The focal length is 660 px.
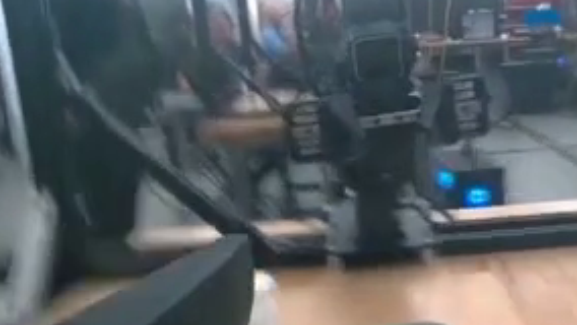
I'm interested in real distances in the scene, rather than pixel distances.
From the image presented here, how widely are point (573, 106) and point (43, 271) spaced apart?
4.05 meters

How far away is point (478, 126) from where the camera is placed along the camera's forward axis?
59.2cm

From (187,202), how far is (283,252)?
125 mm

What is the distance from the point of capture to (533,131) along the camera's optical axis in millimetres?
4177

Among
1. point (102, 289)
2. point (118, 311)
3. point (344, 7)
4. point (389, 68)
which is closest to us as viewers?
point (118, 311)

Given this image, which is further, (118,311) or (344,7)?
(344,7)

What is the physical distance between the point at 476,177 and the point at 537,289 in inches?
85.28

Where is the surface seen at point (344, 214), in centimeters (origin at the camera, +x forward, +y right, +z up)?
(80.2, 7.0, -6.3)

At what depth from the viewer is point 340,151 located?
23.57 inches

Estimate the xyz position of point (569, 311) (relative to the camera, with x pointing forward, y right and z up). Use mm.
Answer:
(573, 259, -139)

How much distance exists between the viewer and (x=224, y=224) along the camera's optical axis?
0.80 metres

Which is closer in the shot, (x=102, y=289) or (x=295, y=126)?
(x=295, y=126)

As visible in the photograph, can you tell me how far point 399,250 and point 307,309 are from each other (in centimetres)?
15.0

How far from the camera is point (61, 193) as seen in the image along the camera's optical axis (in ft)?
2.63

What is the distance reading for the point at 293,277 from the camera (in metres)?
0.76

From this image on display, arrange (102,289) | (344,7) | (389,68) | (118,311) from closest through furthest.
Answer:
(118,311) < (389,68) < (344,7) < (102,289)

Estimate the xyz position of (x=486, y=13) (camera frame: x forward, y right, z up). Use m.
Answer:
(4.030, 1.252, 0.947)

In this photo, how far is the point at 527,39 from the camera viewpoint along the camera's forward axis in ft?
13.36

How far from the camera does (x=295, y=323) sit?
2.075ft

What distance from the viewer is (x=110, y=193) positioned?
836 mm

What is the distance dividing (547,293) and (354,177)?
0.839ft

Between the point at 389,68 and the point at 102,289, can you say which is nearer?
the point at 389,68
